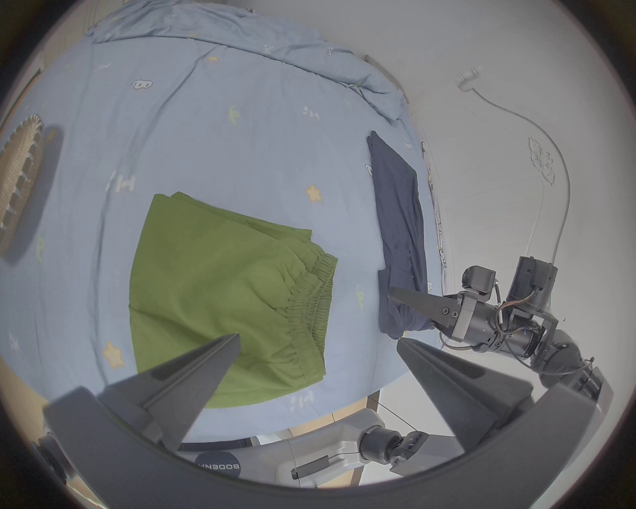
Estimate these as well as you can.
Based on this photo, what's the distance between pixel (333, 376) and pixel (318, 181)?
A: 14 cm
B: 40 cm
C: 24 cm
=> B
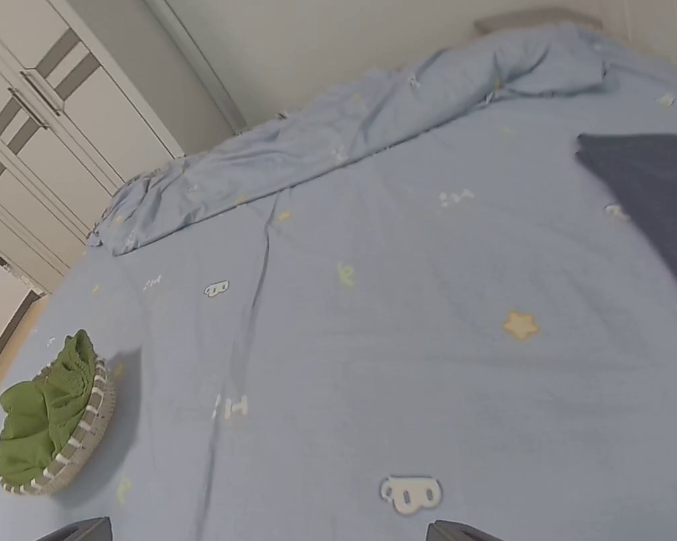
Based on this photo, what's the distance between pixel (464, 365) and pixel (397, 351)?
A: 7 cm
B: 4 cm
C: 2 cm
=> A
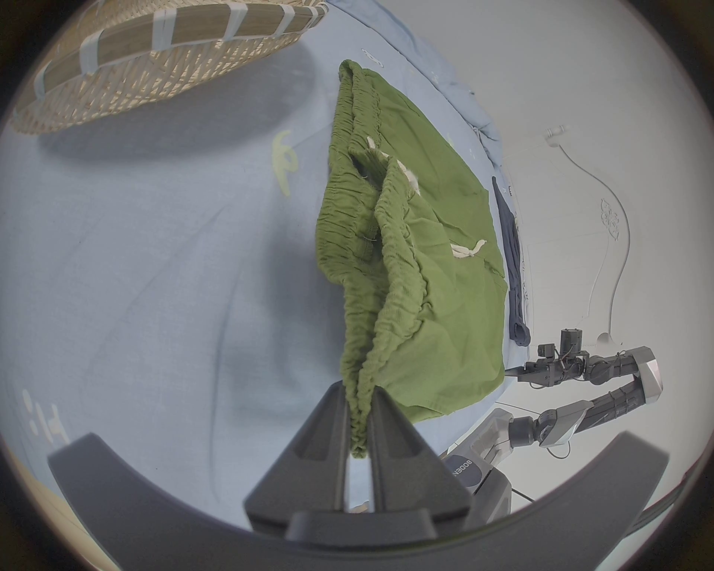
Based on this photo, what's the distance between pixel (355, 215) and pixel (330, 381)?
A: 53 cm
B: 24 cm
C: 11 cm
=> C
